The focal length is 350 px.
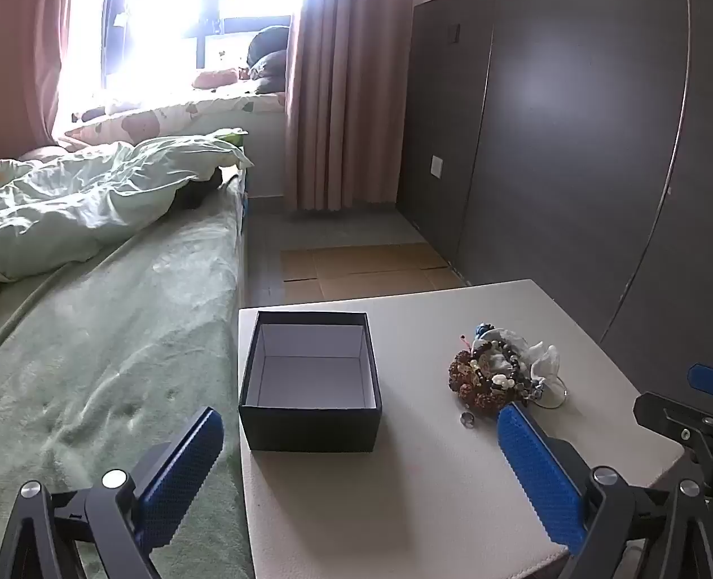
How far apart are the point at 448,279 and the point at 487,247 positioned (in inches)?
9.23

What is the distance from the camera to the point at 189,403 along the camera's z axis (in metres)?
0.290

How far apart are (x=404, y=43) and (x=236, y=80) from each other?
3.728 feet

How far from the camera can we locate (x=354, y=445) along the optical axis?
0.256 m

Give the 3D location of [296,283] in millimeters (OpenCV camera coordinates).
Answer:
(-222, -21, 1271)

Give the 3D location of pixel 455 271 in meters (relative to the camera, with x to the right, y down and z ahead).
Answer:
(0.408, -0.076, 1.392)

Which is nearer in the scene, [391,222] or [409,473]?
[409,473]

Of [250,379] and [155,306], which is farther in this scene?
[155,306]

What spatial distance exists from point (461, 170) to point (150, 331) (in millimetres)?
1216

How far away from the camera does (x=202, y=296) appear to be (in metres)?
0.440

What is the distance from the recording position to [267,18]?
1772 millimetres

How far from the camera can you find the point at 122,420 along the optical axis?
0.258 m

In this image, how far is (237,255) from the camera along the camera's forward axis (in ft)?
2.093

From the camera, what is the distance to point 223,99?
1411 mm

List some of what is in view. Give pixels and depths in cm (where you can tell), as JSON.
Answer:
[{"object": "dark wardrobe wall", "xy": [615, 146], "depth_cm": 58.1}, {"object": "rumpled duvet", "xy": [51, 213]}, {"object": "green sheet", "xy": [79, 371], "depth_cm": 29.3}, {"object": "white table", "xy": [418, 484], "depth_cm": 23.9}]

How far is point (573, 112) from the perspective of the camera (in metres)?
0.677

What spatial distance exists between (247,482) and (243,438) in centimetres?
4.3

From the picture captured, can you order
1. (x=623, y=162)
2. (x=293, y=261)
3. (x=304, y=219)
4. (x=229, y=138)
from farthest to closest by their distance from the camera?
1. (x=304, y=219)
2. (x=293, y=261)
3. (x=229, y=138)
4. (x=623, y=162)
